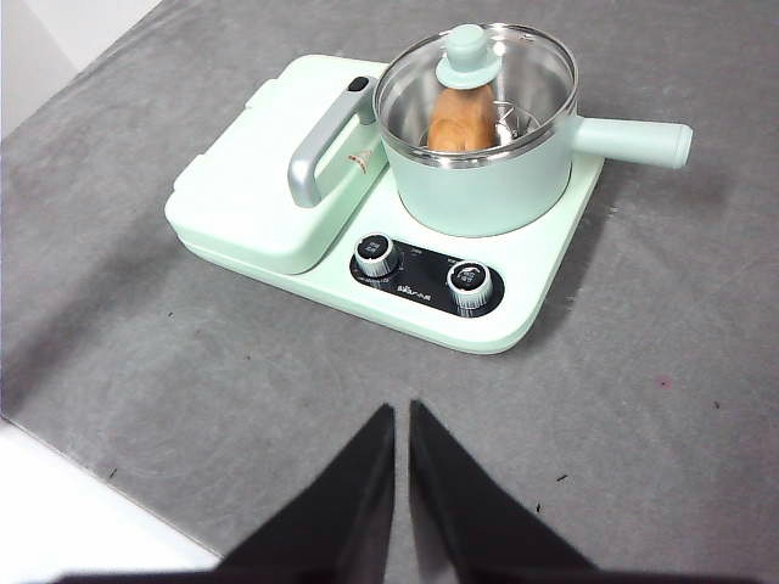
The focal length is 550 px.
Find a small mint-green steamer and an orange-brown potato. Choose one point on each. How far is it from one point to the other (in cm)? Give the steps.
Small mint-green steamer: pixel (480, 194), depth ~ 41.4 cm
Orange-brown potato: pixel (464, 112), depth ~ 42.0 cm
Offset in the image plane ~ 6.4 cm
Depth offset = 42.0 - 41.4 = 0.6 cm
Straight-line distance = sqrt(offset in the image plane**2 + depth offset**2) = sqrt(6.4**2 + 0.6**2) = 6.4 cm
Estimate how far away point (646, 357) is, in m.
0.425
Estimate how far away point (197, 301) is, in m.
0.553
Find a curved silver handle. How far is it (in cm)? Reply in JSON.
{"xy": [356, 100], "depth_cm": 47.8}
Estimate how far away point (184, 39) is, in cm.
87.4
